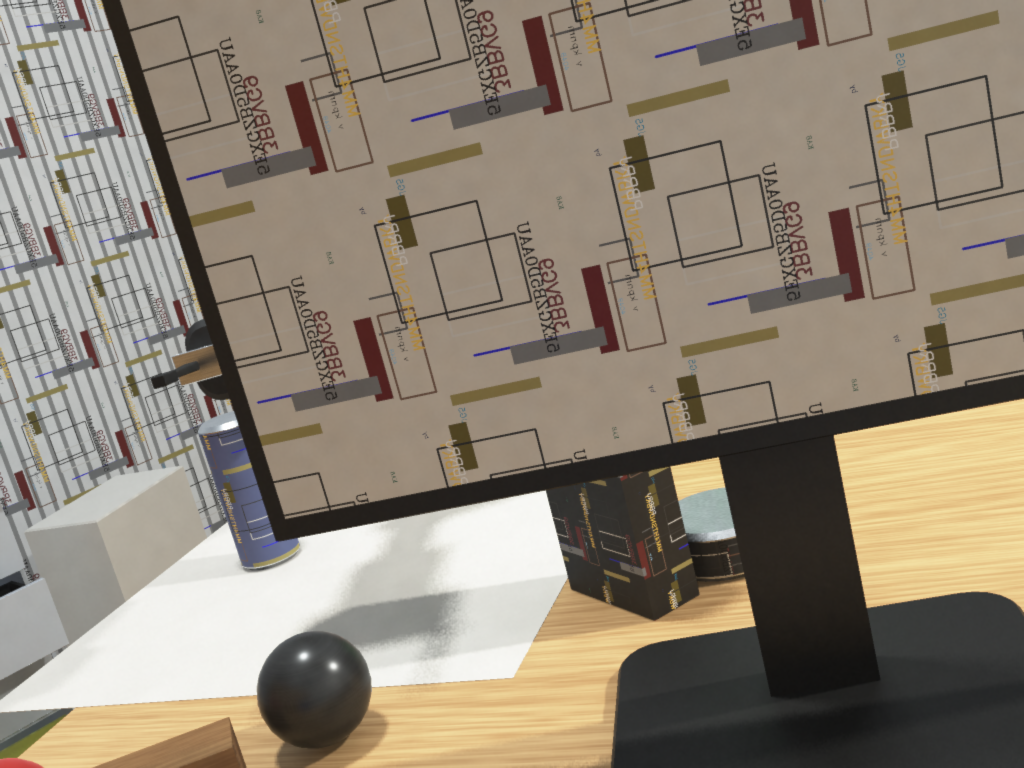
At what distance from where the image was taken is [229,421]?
0.955 metres

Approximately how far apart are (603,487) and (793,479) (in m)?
0.180

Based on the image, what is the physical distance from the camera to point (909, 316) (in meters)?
0.507

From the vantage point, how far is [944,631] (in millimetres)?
596

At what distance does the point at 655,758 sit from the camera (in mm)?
551

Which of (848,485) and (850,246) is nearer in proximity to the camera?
(850,246)

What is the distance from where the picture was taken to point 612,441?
54.2cm

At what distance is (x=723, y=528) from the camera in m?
0.734

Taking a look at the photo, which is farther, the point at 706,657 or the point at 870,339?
the point at 706,657

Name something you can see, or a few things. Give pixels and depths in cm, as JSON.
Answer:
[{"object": "can", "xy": [242, 495], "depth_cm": 96.1}]

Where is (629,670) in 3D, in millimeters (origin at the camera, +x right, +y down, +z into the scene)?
(67, 162, 639)

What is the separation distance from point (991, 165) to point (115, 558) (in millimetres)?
2375

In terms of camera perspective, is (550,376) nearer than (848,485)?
Yes

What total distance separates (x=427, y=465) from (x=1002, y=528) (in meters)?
0.388

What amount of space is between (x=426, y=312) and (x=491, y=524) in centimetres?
44.0

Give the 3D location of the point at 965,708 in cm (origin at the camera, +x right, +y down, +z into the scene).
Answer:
(21.2, 15.2, 52.8)

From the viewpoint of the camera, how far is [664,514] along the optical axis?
0.708 meters

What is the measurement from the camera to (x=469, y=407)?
0.547 meters
